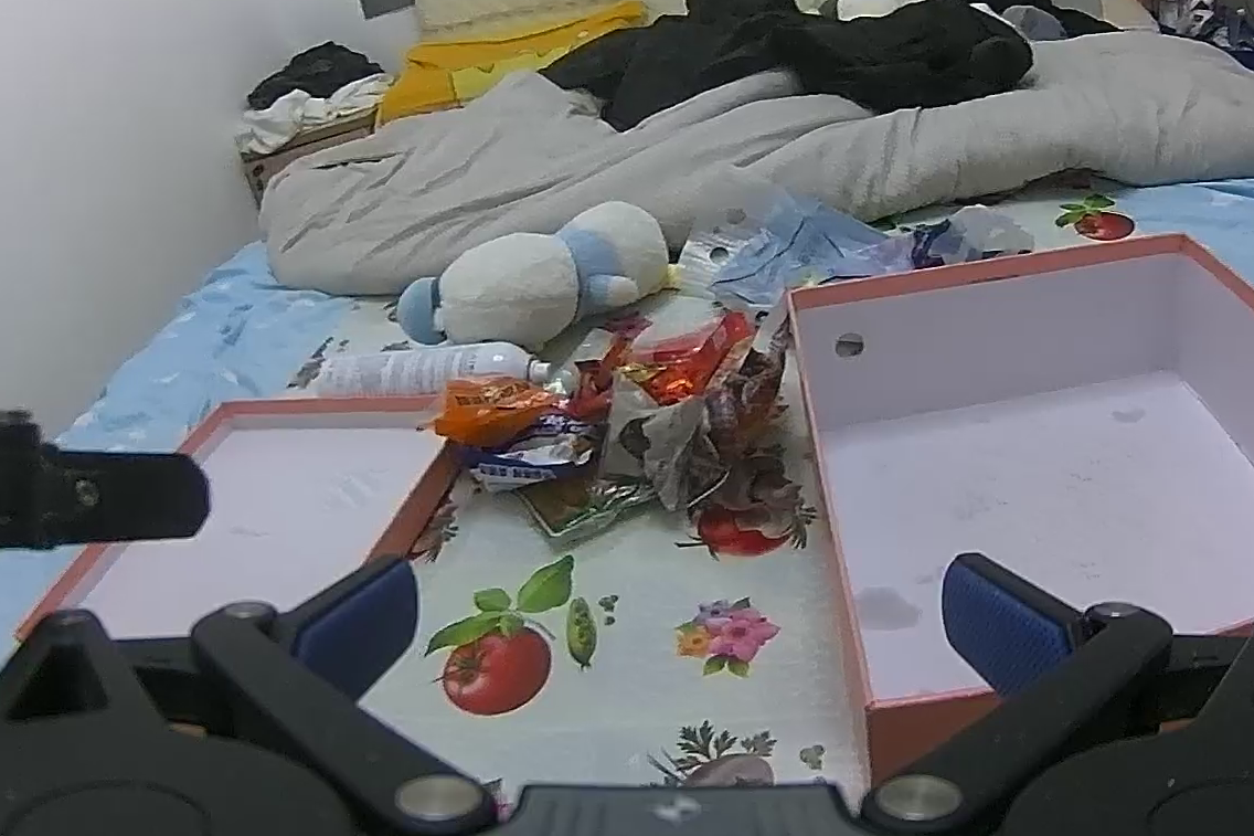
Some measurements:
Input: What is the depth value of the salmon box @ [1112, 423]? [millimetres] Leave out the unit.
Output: 524
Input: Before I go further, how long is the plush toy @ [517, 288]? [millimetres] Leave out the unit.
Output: 261
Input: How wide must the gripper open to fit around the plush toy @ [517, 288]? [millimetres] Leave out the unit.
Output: 101
